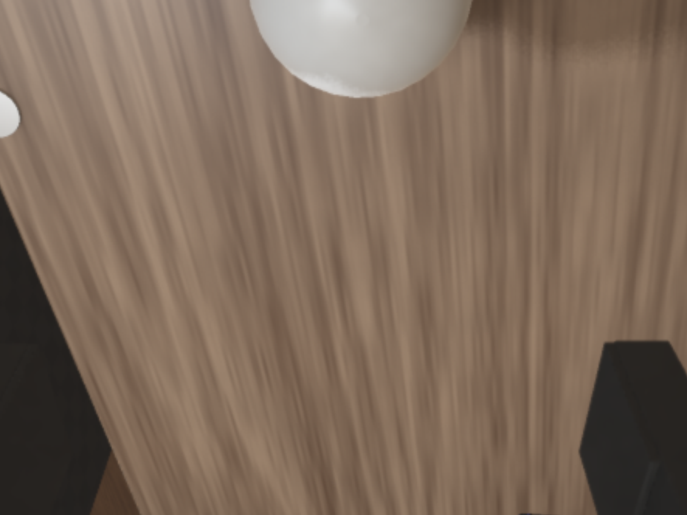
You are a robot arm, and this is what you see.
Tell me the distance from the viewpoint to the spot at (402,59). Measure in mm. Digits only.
207
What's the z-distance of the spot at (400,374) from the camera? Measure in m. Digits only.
0.362
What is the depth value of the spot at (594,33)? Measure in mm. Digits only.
265
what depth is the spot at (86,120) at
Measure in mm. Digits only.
287
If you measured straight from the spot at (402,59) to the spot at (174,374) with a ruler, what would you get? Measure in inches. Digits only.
8.4
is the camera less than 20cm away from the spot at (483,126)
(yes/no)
no
